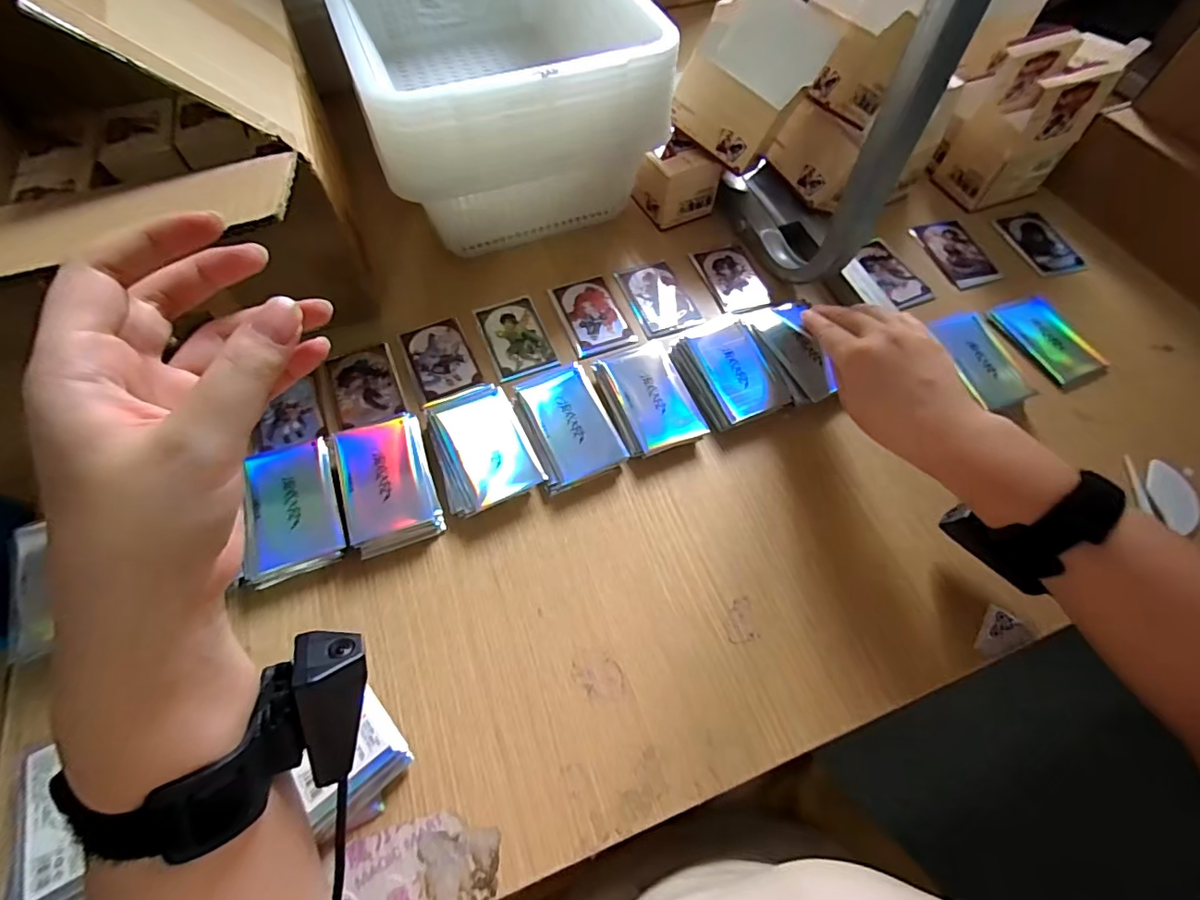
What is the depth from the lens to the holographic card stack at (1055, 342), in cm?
50.1
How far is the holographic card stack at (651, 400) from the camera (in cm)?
45.5
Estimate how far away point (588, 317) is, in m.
0.512
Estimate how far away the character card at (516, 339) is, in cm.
49.9
